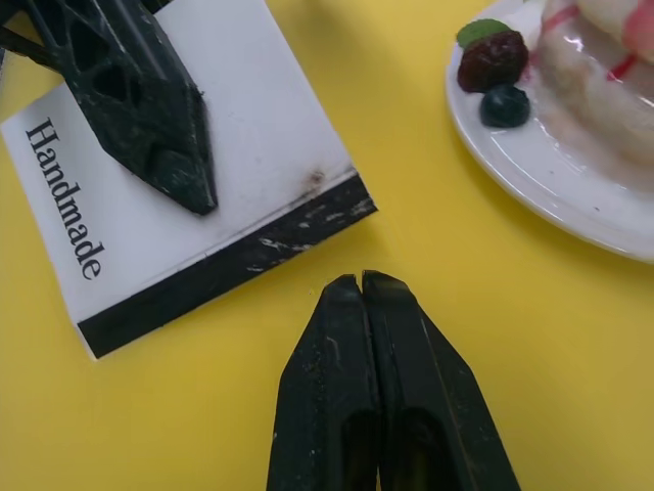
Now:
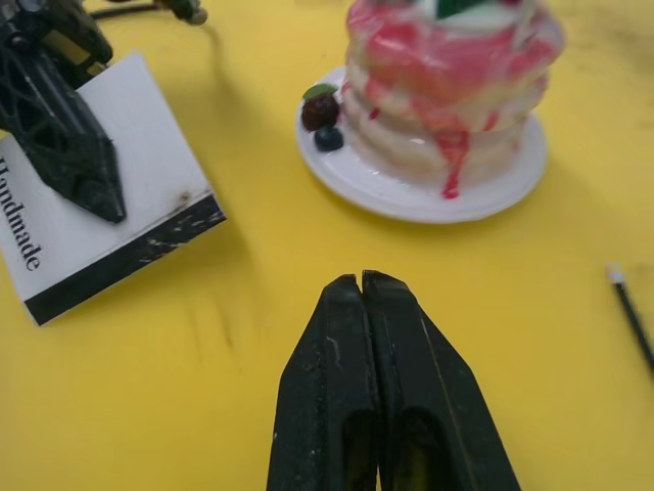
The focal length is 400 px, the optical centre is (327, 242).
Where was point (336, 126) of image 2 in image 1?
[520, 87]
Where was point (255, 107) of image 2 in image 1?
[378, 49]
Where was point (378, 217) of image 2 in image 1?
[572, 241]
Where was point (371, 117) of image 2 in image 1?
[611, 76]
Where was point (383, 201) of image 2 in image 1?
[600, 221]
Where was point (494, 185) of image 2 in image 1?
out of view
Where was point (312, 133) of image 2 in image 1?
[475, 96]
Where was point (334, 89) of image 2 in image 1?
[512, 28]
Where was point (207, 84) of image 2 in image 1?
[311, 11]
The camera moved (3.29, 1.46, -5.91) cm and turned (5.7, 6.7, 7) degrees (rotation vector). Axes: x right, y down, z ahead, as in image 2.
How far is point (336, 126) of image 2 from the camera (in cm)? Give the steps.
Match in image 1: (520, 87)
Lens distortion: small
With the camera's turn undone = (520, 87) rotated by (-5.7, -6.7, -7) degrees = (444, 119)
Shift in x = 444 - 336 = 108 px
Pixels from centre = 444 - 327 = 117 px
Depth = (focal length · move right - pixels from centre · move ahead) / shift = (400 · 3.29 - 117 · (-5.91)) / 108 = (1316 - (-691.47)) / 108 = 2007.47 / 108 = 18.6 cm
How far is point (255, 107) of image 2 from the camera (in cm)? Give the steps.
Match in image 1: (378, 49)
Lens distortion: small
With the camera's turn undone = (378, 49) rotated by (-5.7, -6.7, -7) degrees = (310, 95)
Shift in x = 310 - 255 = 55 px
Pixels from centre = 310 - 327 = -17 px
Depth = (focal length · move right - pixels from centre · move ahead) / shift = (400 · 3.29 - (-17) · (-5.91)) / 55 = (1316 - 100.47) / 55 = 1215.53 / 55 = 22.1 cm
